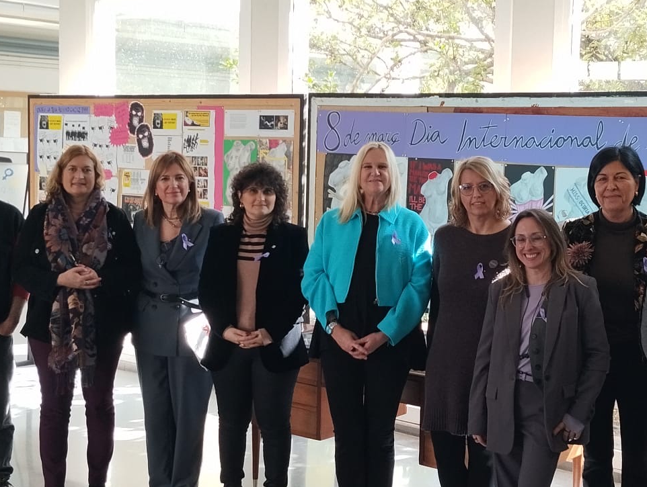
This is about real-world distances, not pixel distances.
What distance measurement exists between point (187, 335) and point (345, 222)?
2.95 feet

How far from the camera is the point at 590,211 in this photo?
16.9 ft

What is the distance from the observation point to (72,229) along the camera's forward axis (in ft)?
14.8

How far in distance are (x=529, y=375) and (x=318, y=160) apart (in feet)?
9.17

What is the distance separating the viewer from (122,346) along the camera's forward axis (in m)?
4.65

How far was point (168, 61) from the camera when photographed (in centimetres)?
763

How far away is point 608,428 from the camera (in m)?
3.87

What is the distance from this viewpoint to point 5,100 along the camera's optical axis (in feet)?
40.7

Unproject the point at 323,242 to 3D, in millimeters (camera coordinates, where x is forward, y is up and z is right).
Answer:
(4240, 6, 0)

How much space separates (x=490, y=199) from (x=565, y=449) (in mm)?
908

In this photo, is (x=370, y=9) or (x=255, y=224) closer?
(x=255, y=224)

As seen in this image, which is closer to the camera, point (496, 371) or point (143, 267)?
point (496, 371)

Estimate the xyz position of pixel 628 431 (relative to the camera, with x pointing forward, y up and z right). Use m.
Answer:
(3.86, -0.67, 1.09)

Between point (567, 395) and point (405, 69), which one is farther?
point (405, 69)

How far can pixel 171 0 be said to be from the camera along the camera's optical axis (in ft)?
24.7

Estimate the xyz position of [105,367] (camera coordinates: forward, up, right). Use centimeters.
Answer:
(460, -52, -90)

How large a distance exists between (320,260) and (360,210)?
0.25 meters

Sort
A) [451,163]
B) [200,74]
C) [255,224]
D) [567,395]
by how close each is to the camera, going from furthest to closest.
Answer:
[200,74] > [451,163] > [255,224] > [567,395]

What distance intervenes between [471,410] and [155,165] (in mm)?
1693

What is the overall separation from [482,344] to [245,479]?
209cm

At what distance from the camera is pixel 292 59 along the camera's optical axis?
22.2 feet

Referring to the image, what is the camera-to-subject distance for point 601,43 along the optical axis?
551cm

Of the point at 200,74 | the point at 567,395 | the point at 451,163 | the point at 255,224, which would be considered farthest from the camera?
the point at 200,74
